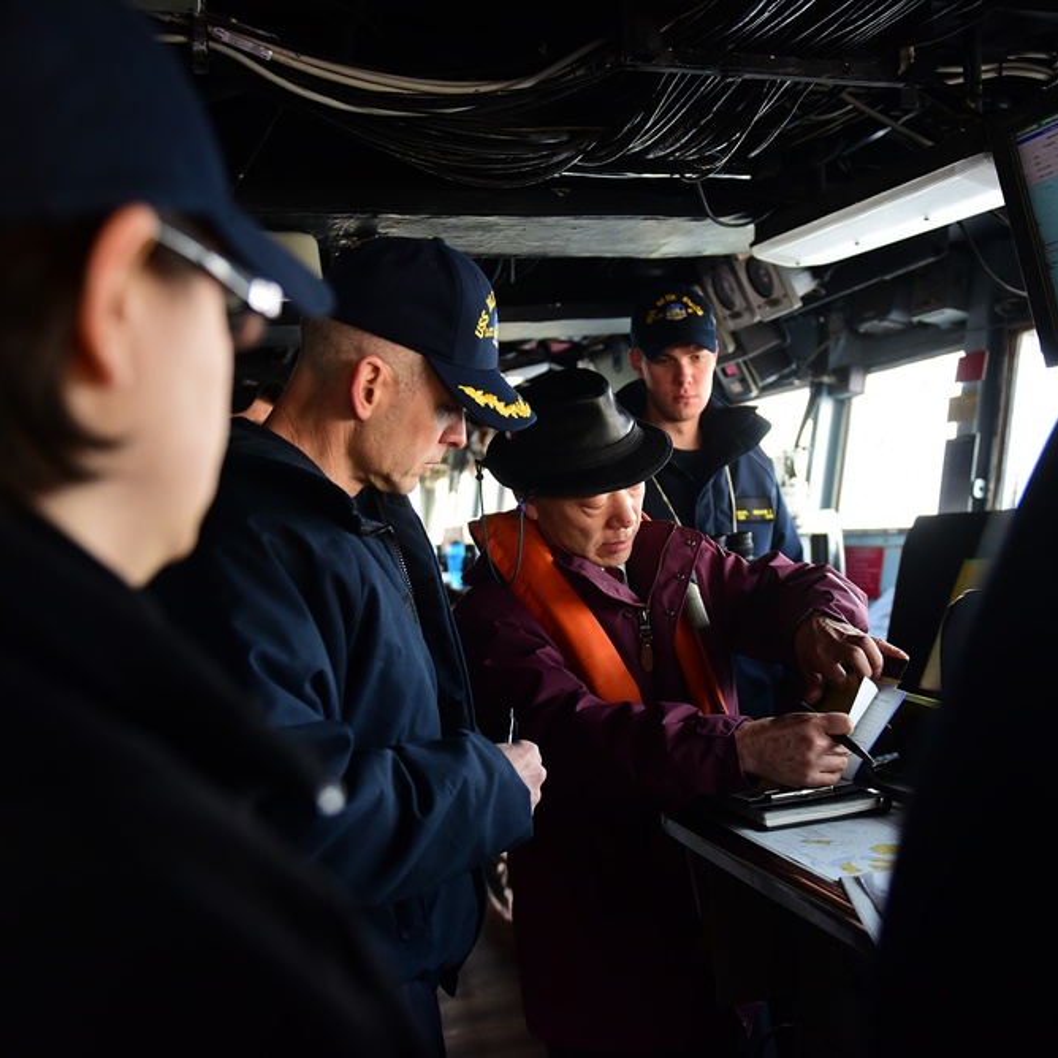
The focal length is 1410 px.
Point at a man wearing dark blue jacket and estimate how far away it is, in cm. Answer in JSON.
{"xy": [707, 449], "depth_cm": 294.7}
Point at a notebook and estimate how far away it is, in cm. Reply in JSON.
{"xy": [803, 805], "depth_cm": 193.4}
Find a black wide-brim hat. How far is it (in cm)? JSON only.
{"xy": [575, 441], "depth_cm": 215.2}
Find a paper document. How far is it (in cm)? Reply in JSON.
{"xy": [871, 719], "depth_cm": 195.6}
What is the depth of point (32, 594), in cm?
85.0
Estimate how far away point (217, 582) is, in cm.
152.3
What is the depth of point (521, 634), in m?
2.067
